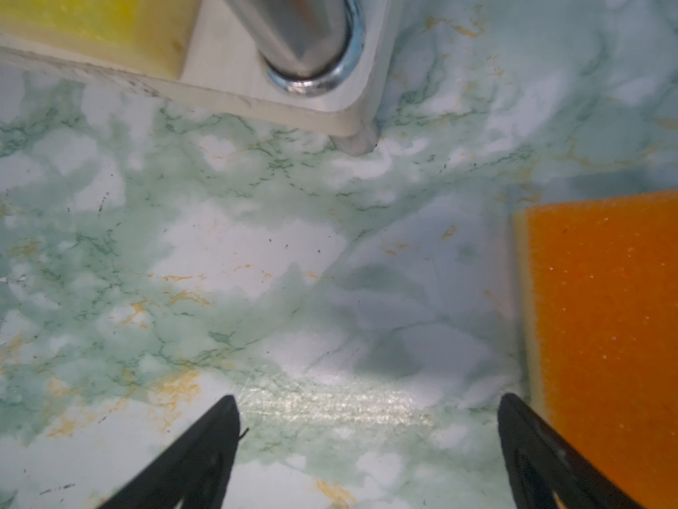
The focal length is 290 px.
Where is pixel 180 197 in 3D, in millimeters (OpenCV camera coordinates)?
(-88, -31, 169)

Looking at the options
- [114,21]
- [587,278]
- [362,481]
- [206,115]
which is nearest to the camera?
[114,21]

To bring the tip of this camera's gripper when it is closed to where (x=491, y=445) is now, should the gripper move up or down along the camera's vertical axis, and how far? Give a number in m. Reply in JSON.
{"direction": "down", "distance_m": 0.033}

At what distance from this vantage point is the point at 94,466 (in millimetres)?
185

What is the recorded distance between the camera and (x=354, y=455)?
14.2cm

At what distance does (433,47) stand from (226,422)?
168 mm

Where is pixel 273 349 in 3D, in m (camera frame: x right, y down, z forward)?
(-0.032, 0.046, 0.154)

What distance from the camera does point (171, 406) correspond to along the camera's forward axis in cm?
17.1

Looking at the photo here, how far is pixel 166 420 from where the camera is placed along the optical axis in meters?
0.172

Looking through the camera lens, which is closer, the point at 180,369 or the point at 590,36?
the point at 590,36

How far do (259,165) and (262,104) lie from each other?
73 mm

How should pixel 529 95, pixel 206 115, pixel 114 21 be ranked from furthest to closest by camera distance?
pixel 206 115
pixel 529 95
pixel 114 21

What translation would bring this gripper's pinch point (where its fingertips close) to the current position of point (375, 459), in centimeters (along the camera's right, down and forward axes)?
(0.9, 4.5, 4.4)

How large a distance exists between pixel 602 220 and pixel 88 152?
26.8 cm

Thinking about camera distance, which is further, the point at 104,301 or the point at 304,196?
the point at 104,301

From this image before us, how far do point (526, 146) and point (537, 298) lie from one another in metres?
0.065

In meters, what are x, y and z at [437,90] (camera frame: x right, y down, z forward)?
(0.048, -0.074, 0.131)

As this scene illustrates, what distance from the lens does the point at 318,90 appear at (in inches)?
3.08

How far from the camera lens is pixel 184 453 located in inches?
2.89

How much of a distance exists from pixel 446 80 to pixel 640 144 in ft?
0.287

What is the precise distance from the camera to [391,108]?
13.7 cm

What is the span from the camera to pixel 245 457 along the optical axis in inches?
6.24

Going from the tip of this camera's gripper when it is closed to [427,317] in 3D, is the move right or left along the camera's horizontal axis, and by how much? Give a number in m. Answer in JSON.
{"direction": "right", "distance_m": 0.034}

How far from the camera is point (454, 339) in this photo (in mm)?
129

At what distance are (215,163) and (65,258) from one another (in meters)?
0.113

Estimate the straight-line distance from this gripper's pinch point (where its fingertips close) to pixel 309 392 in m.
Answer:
0.061
